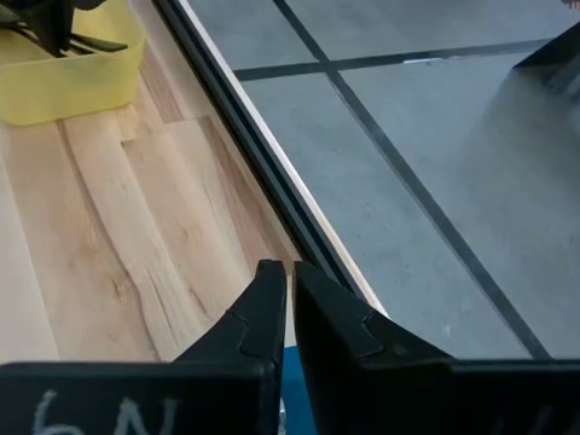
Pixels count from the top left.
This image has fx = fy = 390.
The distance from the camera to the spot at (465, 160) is 72.1 inches.
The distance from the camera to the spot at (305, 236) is 12.4 inches.
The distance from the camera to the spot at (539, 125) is 85.6 inches.
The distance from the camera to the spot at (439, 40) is 92.5 inches.
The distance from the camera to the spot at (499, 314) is 56.5 inches.
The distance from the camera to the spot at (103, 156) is 12.2 inches.
